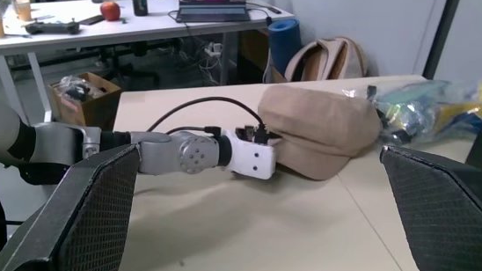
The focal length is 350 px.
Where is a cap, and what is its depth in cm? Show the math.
Location: (325, 128)
Edge pixels: (308, 177), (324, 91)
Apparent span = √((324 - 308)² + (177 - 91)²) = 87 px
Physical span ≈ 15.3 cm
Distance = focal length · physical span / apparent span = 350 · 15.3 / 87 = 61.6 cm
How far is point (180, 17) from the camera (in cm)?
146.2
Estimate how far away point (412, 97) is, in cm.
66.7
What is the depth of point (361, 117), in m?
0.595
